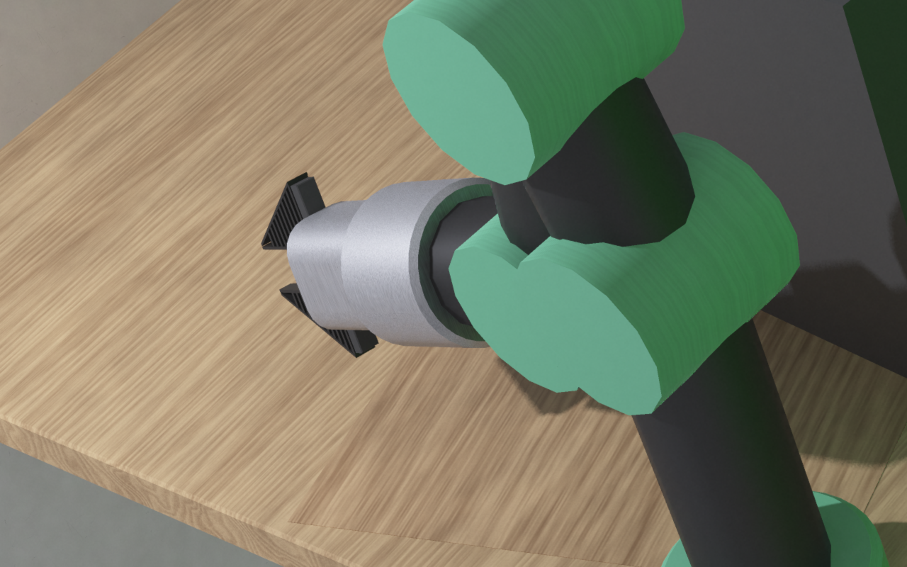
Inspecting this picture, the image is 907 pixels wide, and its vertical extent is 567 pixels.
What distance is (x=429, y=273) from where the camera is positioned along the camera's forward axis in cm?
105.7

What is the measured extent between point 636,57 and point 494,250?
0.125 m

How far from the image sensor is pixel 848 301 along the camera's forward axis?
3.764 ft

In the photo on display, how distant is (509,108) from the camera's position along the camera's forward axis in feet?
2.811

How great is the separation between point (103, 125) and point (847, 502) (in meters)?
0.704

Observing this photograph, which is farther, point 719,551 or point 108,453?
point 108,453

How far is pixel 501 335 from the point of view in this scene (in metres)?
1.018

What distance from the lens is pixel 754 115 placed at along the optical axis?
1110mm

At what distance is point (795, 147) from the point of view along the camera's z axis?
43.27 inches

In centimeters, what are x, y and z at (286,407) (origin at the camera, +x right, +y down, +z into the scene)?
(-8.8, 6.5, 129.4)

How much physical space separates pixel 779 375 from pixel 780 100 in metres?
0.158

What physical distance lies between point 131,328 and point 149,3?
35.4 centimetres

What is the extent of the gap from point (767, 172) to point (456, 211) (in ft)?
0.533

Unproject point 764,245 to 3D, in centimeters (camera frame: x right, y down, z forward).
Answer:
(11.6, -1.4, 92.3)

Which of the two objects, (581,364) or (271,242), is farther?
(271,242)

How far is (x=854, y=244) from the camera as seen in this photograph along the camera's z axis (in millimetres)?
1111

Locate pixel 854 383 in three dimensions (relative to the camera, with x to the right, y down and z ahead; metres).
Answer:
(0.188, 0.047, 1.158)

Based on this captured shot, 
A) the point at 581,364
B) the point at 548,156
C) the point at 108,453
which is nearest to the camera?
the point at 548,156

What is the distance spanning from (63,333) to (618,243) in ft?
1.946

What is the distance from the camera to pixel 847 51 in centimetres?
101.7

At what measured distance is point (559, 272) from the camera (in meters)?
0.908

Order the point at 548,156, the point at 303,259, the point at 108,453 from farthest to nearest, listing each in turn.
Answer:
the point at 108,453 > the point at 303,259 > the point at 548,156
